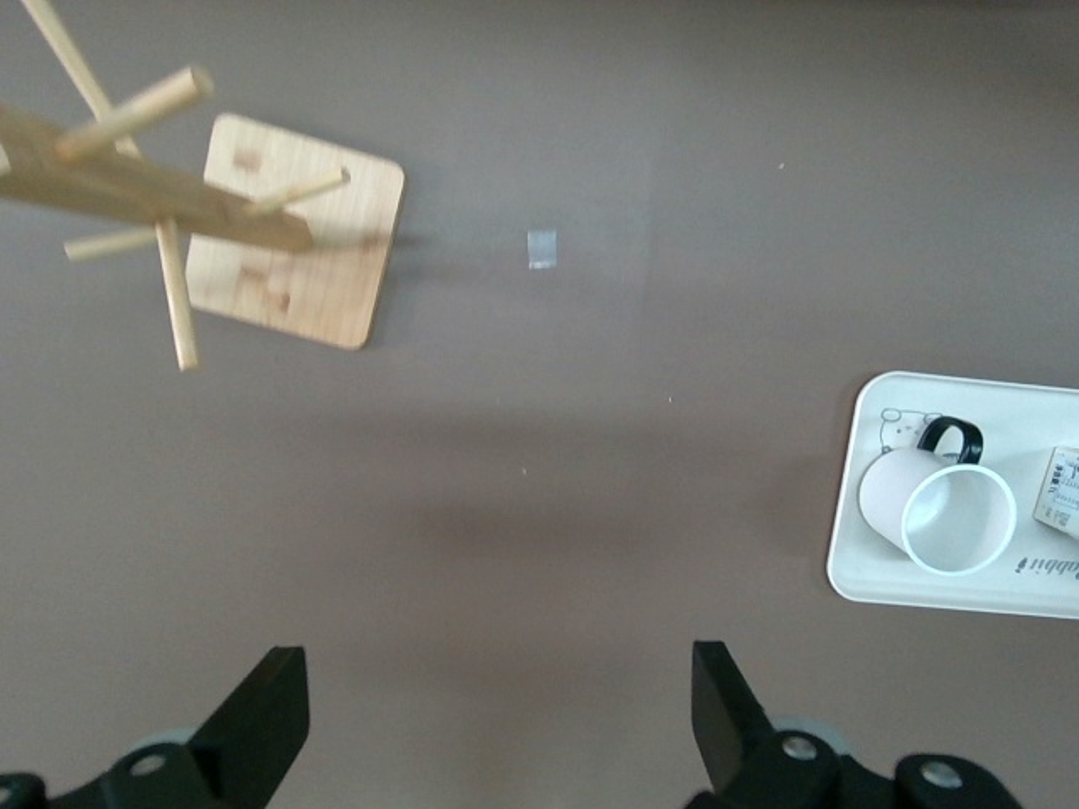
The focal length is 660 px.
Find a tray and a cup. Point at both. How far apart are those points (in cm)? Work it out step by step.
Tray: pixel (1024, 420), depth ≈ 60.1 cm
Cup: pixel (946, 513), depth ≈ 60.8 cm
Difference across the image ≈ 11.1 cm
Depth difference = 60.8 − 60.1 = 0.7 cm
Total distance = √(difference across the image² + depth difference²) = √(11.1² + 0.7²) = 11.1 cm
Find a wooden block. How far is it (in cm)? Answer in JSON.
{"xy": [316, 294], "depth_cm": 56.3}
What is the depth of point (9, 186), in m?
0.242
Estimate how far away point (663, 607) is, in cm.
62.3
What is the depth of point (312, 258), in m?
0.559
